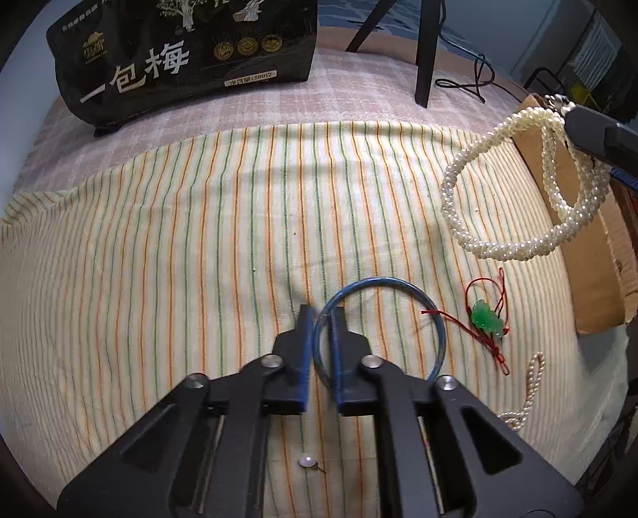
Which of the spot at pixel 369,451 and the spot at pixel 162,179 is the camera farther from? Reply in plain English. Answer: Looking at the spot at pixel 369,451 and the spot at pixel 162,179, the one further back is the spot at pixel 162,179.
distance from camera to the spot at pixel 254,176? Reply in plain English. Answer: In this image, the depth of the spot at pixel 254,176 is roughly 13.8 centimetres.
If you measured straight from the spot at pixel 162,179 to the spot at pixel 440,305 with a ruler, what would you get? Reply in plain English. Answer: From the spot at pixel 162,179 to the spot at pixel 440,305 it is 18.6 centimetres.
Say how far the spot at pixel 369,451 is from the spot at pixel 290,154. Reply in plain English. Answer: The spot at pixel 369,451 and the spot at pixel 290,154 sit about 17.7 centimetres from each other.
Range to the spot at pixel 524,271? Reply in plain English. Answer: In this image, the depth of the spot at pixel 524,271 is roughly 13.7 centimetres.
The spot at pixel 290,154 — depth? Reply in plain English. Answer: The range from the camera to the spot at pixel 290,154 is 14.6 centimetres.
